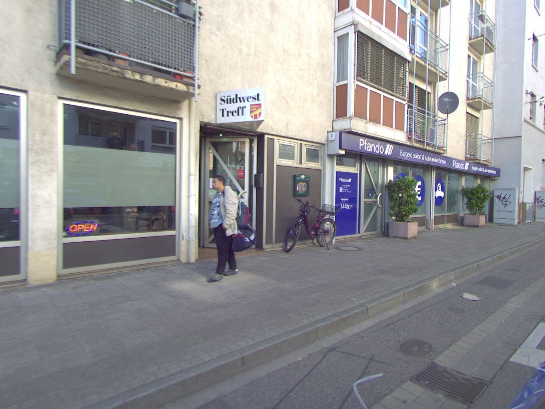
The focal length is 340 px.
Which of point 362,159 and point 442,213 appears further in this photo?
point 442,213

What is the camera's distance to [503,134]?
18228 millimetres

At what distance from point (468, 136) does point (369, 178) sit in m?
8.85

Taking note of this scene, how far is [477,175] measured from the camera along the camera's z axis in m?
17.3

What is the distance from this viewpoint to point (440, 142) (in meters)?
12.3

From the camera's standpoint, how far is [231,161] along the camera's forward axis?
8969mm

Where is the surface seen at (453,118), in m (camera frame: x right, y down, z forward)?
(7.95, -3.62, 14.71)

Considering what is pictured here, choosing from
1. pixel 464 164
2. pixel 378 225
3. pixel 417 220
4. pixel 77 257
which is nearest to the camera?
pixel 77 257

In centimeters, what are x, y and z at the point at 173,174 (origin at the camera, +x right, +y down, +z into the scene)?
(-181, -53, 622)

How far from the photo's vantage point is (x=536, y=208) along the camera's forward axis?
1967cm

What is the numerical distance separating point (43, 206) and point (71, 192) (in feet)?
1.39

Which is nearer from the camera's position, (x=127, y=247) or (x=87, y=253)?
(x=87, y=253)

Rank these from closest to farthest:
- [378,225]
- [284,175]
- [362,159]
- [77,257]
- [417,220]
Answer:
[77,257]
[284,175]
[362,159]
[378,225]
[417,220]

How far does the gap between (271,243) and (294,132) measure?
8.60ft

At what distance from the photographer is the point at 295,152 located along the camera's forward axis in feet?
27.2

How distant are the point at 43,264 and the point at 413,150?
1052cm

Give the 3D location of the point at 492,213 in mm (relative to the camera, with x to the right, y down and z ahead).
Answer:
(12135, 495, 18530)

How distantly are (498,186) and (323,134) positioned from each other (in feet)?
46.7

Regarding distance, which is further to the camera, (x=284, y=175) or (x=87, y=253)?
(x=284, y=175)

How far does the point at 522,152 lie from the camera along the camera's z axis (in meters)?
17.7

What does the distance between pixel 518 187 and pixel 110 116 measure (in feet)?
63.3

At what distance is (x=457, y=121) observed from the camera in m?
15.0

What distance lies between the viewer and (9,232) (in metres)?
4.82
